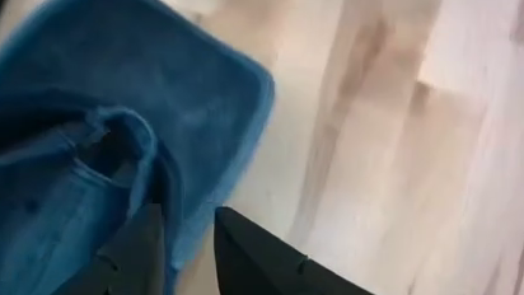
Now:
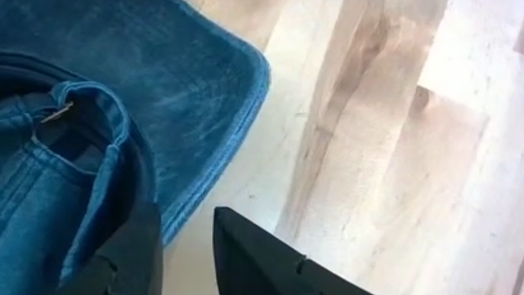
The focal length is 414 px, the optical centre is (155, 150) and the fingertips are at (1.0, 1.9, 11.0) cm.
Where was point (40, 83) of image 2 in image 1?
[77, 112]
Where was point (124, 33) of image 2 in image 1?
[146, 62]
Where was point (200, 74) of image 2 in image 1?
[215, 92]
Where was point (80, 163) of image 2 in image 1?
[118, 179]
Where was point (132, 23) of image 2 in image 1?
[153, 52]
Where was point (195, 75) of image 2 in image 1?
[210, 94]
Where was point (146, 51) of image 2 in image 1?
[167, 75]
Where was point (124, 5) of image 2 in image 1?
[143, 37]
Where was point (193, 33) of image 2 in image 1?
[207, 56]
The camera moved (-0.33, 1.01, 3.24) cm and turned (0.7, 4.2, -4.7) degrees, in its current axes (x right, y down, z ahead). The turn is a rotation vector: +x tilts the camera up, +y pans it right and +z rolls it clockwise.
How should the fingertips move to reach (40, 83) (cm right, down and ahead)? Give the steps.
In image 1: (77, 112)
Lens distortion: small
With the camera's turn undone = (77, 112) rotated by (-0.7, -4.2, 4.7) degrees = (48, 109)
Parallax in y = 109 - 83 = 26 px
Pixels from centre = 109 - 150 = -41 px
Depth = (focal length × move down - pixels from centre × move ahead) / parallax = (414 × 1.01 - (-41) × 3.24) / 26 = (418.14 - (-132.84)) / 26 = 550.98 / 26 = 21.2 cm
Right of the camera = (x - centre x) × depth / focal length = (40 - 155) × 21.2 / 414 = -5.9 cm
Down from the camera = (y - centre y) × depth / focal length = (83 - 150) × 21.2 / 414 = -3.4 cm
Offset = (right, down, depth) - fingertips = (-5.9, -3.4, 21.2) - (1.0, 1.9, 11.0) = (-6.9, -5.3, 10.2) cm
Would the fingertips close on that exact spot? no
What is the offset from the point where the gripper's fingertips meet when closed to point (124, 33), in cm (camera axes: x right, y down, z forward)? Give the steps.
In image 1: (146, 62)
Lens distortion: small
With the camera's turn undone = (146, 62) rotated by (-0.7, -4.2, 4.7) degrees = (123, 65)
Parallax in y = 65 - 33 = 32 px
Pixels from centre = 65 - 150 = -85 px
Depth = (focal length × move down - pixels from centre × move ahead) / parallax = (414 × 1.01 - (-85) × 3.24) / 32 = (418.14 - (-275.4)) / 32 = 693.54 / 32 = 21.7 cm
Right of the camera = (x - centre x) × depth / focal length = (124 - 155) × 21.7 / 414 = -1.6 cm
Down from the camera = (y - centre y) × depth / focal length = (33 - 150) × 21.7 / 414 = -6.1 cm
Offset = (right, down, depth) - fingertips = (-1.6, -6.1, 21.7) - (1.0, 1.9, 11.0) = (-2.6, -8.0, 10.7) cm
Would the fingertips close on that exact spot? no
